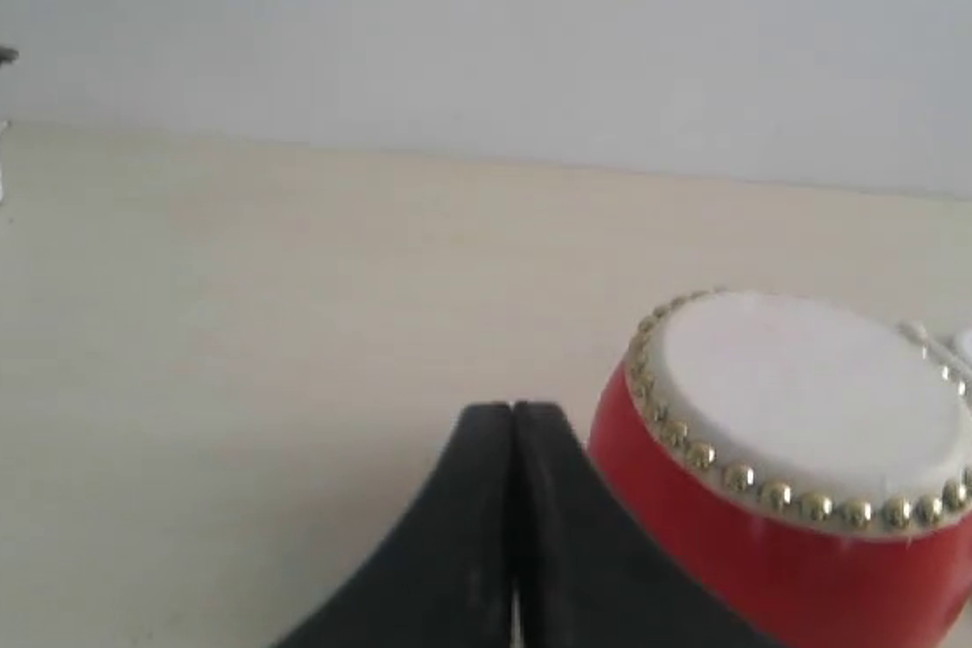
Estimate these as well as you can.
L/R offset from the gripper to the red drum (inches):
right by 3.3
forward distance from the gripper tips along the gripper's pointing direction to the red drum (inches):
4.7
